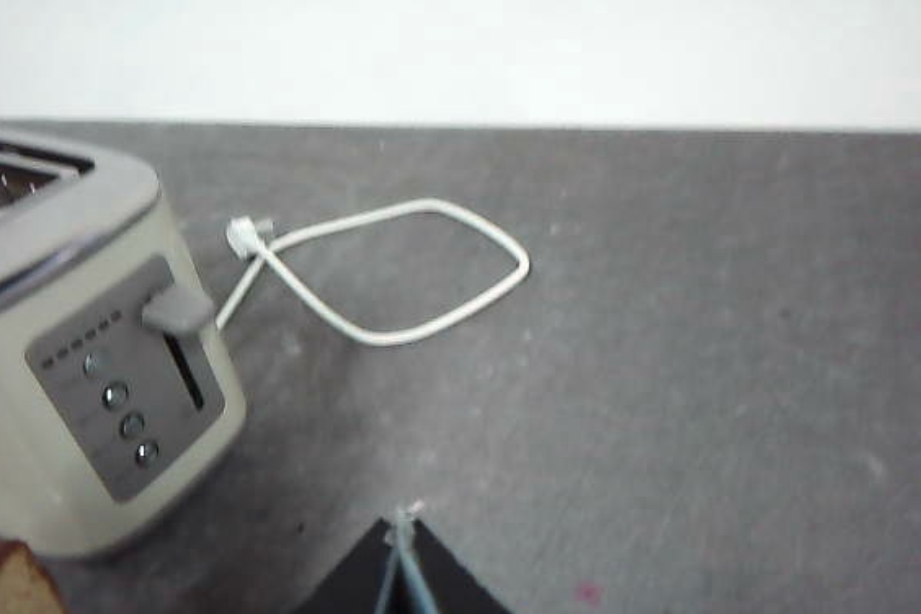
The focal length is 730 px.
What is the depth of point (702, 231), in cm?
57.3
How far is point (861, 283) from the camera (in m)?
0.503
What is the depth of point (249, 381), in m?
0.510
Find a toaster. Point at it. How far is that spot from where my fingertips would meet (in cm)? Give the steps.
Where the fingertips would meet: pixel (410, 531), depth ≈ 13.4 cm
Toaster: pixel (62, 392), depth ≈ 32.8 cm
Ahead = object depth − fingertip depth = 32.8 − 13.4 = 19.4 cm
Right of the fingertips ≈ -15.4 cm
Down from the fingertips ≈ -2.5 cm
Total distance = √(ahead² + right² + down²) = √(19.4² + (-15.4)² + (-2.5)²) = 24.9 cm
